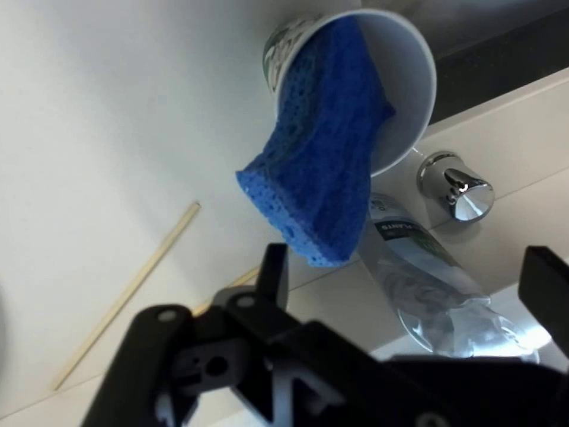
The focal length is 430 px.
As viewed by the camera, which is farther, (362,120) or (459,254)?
(459,254)

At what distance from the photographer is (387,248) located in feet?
1.00

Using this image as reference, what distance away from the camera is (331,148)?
19.7 cm

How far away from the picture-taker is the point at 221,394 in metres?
0.35

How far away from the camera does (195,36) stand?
0.956 ft

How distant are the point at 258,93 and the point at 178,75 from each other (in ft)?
0.18

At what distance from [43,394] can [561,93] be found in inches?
21.30

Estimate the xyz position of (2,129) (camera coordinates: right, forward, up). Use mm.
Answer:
(-179, 295, 54)

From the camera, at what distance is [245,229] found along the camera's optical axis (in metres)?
0.37

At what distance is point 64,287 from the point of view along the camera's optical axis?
1.185 ft

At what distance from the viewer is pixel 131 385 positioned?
8.7 centimetres

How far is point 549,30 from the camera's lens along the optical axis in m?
0.48

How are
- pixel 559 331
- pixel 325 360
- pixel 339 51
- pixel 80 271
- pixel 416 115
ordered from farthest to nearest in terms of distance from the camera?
pixel 80 271 → pixel 416 115 → pixel 339 51 → pixel 559 331 → pixel 325 360

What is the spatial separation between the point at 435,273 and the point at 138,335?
0.727 ft

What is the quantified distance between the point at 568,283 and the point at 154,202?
287 mm

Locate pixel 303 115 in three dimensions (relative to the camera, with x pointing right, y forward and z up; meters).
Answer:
(0.009, 0.190, 0.043)

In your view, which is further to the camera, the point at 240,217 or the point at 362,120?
the point at 240,217

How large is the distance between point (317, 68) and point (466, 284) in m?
0.17

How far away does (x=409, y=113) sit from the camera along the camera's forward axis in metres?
0.24

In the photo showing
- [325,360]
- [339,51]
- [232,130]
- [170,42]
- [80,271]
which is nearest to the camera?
[325,360]

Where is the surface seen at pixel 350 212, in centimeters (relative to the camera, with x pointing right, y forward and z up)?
(3.2, 20.8, 0.1)

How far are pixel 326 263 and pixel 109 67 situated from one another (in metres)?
0.20

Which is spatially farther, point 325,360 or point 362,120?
point 362,120
